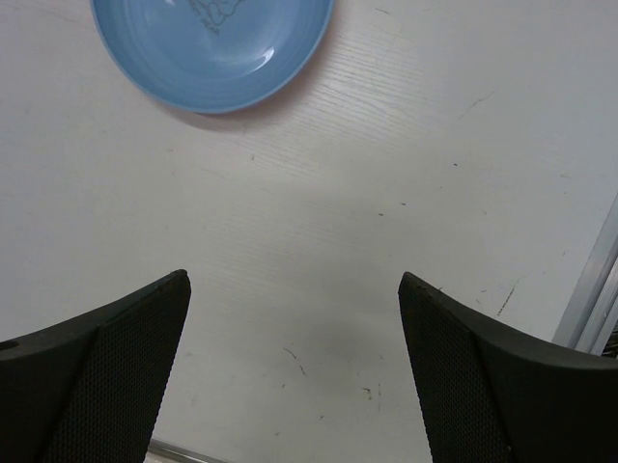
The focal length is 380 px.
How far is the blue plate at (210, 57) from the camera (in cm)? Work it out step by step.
Physical size ≈ 16.4 cm
Edge pixels: (112, 56), (310, 56)
Size in pixels = 310 - 112 = 198 px
Depth = focal length * physical size / size in pixels = 380 * 16.4 / 198 = 31.5 cm
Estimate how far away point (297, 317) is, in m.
0.37
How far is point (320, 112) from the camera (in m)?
0.33
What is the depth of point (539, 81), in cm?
31.6
